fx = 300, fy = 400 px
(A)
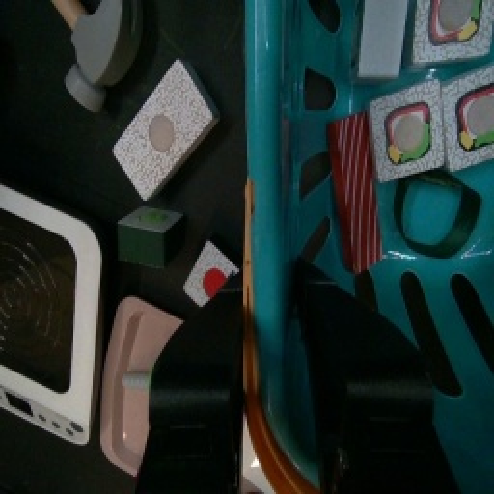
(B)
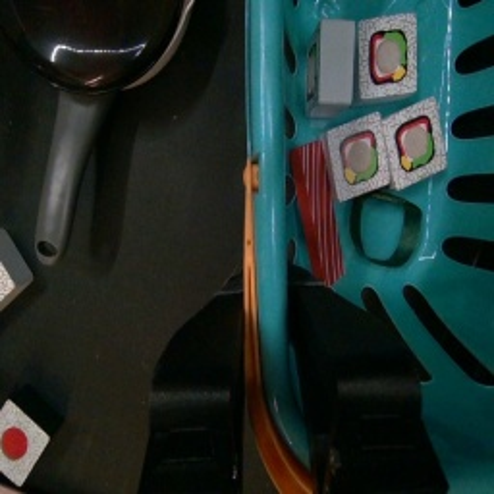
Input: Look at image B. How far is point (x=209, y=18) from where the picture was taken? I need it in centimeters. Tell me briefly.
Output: Measured from the camera, point (x=209, y=18) is 21.7 cm away.
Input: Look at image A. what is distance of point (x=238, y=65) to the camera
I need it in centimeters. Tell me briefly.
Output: The photo places point (x=238, y=65) at a depth of 19.5 cm.
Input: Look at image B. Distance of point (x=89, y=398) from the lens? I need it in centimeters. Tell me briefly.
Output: The camera sees point (x=89, y=398) at a depth of 24.5 cm.
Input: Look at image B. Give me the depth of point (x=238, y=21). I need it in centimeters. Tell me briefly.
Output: Judging by eye, point (x=238, y=21) is 21.7 cm from the camera.
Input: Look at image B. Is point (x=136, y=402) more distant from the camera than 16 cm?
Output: Yes.
